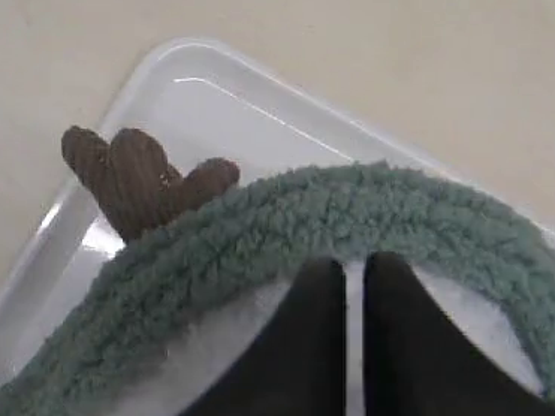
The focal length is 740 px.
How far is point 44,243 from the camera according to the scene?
351 mm

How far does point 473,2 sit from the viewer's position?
39.5 cm

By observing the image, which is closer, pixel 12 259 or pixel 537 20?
pixel 12 259

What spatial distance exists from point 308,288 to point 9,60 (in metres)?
0.30

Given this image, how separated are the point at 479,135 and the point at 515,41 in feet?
0.20

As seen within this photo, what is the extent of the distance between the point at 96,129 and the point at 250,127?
0.07 metres

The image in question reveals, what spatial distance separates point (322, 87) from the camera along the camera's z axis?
37.8 cm

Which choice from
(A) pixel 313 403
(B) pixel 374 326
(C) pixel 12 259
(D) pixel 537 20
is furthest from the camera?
(D) pixel 537 20

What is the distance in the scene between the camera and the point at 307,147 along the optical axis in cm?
37.2

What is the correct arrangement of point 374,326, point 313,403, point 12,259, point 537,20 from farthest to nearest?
1. point 537,20
2. point 12,259
3. point 374,326
4. point 313,403

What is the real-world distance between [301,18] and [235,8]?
0.04m

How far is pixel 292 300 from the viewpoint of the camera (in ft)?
0.33

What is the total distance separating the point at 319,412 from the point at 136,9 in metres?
0.33

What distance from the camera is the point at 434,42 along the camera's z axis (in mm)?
389

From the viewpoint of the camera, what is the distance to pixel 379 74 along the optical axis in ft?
1.26

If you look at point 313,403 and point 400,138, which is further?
point 400,138

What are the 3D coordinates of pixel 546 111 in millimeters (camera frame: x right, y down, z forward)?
(147, -52, 392)

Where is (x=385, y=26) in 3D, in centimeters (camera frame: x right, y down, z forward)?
(5.8, -9.7, 38.6)

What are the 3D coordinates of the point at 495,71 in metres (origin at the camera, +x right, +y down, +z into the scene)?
(0.119, -0.074, 0.392)

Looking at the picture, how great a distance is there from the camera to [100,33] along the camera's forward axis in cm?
36.7

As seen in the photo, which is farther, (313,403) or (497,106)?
(497,106)

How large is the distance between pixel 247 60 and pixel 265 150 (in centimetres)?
4.7

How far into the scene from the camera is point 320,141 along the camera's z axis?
374 millimetres
